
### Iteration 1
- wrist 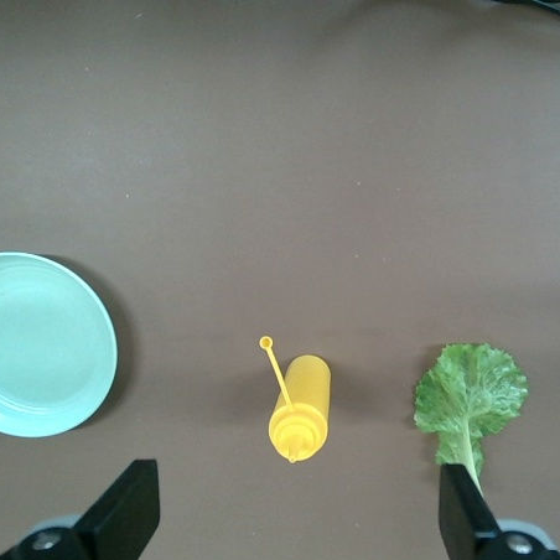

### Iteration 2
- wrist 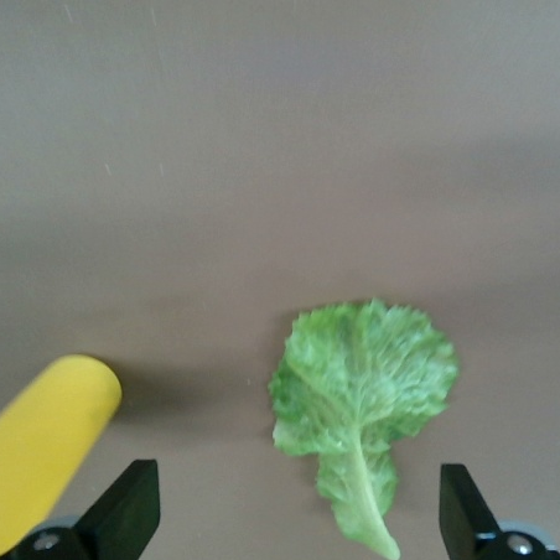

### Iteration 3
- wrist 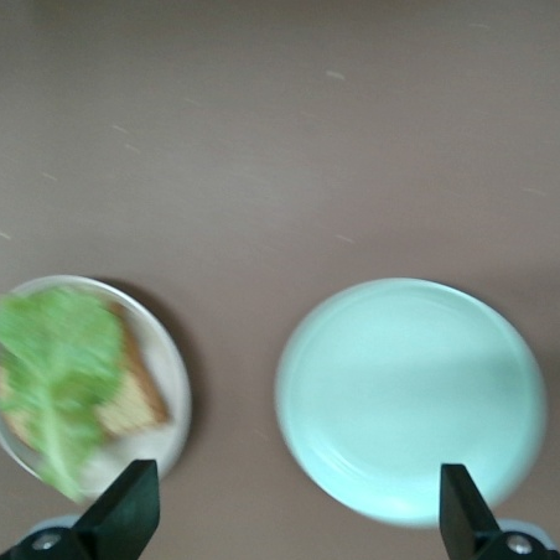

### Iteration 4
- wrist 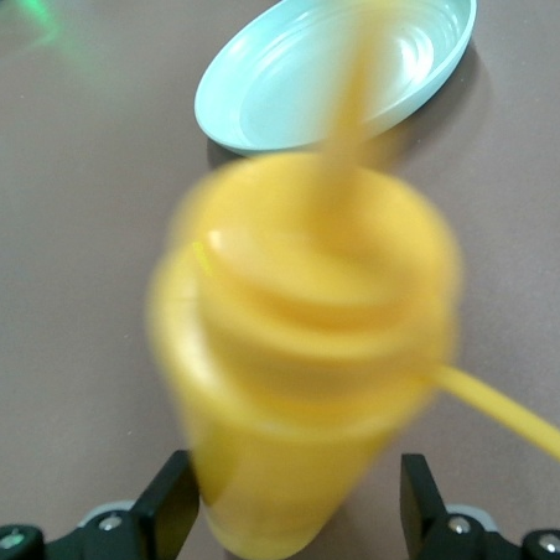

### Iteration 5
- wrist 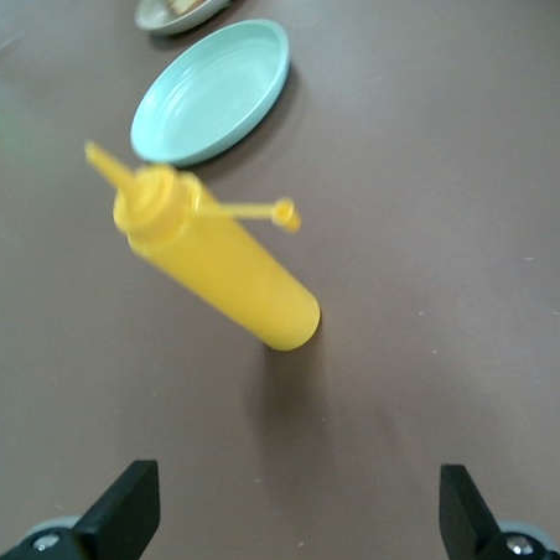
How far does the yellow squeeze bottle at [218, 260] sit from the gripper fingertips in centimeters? 12.7
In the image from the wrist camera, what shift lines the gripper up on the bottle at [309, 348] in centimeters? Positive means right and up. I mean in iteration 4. 0.3, 4.9
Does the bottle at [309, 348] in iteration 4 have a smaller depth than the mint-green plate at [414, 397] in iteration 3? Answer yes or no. Yes.
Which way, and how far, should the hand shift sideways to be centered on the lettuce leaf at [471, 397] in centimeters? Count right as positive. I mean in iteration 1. 15.7
